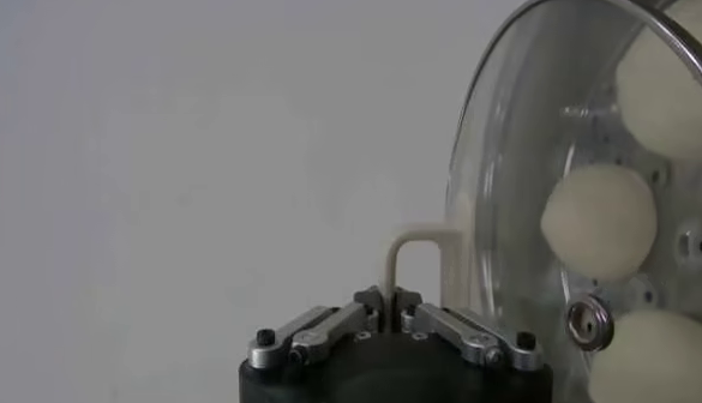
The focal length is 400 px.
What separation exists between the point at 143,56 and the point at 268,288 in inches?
12.37

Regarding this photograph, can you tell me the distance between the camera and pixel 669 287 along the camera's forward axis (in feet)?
0.67

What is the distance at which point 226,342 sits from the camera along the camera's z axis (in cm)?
48.2

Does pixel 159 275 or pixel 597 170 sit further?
pixel 159 275

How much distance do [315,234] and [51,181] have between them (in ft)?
1.06

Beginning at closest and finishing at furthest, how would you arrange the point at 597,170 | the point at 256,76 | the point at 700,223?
the point at 700,223 < the point at 597,170 < the point at 256,76

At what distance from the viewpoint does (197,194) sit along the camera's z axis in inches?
18.87

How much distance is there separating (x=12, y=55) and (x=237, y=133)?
11.09 inches

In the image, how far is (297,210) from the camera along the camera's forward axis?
0.48 metres

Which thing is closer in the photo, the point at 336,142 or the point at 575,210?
the point at 575,210

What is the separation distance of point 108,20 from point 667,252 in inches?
23.07

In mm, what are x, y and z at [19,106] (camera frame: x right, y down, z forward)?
(-395, -114, 479)

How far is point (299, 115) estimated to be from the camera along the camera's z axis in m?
0.47

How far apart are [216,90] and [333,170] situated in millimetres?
168

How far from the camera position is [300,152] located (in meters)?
0.47

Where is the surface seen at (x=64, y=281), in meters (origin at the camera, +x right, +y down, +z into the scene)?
(-0.346, 0.096, 0.483)

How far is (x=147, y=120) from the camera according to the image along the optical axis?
18.84 inches

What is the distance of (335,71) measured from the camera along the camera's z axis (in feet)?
1.54

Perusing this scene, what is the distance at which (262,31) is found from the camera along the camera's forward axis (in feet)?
1.53

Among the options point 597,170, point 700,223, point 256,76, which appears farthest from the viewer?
point 256,76

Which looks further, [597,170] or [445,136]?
[445,136]

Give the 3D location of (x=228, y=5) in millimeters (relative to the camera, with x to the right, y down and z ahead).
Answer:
(-144, -232, 469)

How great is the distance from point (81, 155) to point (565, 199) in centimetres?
52.1
